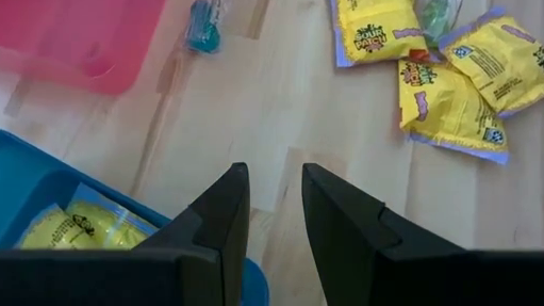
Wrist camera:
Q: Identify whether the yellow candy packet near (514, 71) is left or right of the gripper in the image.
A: Right
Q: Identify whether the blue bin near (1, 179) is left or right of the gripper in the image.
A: Left
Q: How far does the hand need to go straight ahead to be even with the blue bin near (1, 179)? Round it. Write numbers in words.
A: Four inches
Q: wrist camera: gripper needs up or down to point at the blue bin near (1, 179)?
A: Down
